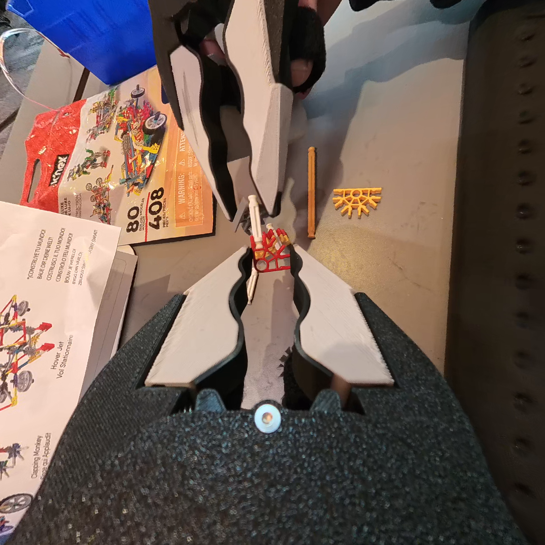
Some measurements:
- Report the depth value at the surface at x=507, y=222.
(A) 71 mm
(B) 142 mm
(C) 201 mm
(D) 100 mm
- B
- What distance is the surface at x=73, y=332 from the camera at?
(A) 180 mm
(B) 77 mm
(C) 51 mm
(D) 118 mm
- D
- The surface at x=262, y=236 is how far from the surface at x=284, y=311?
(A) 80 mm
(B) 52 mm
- A
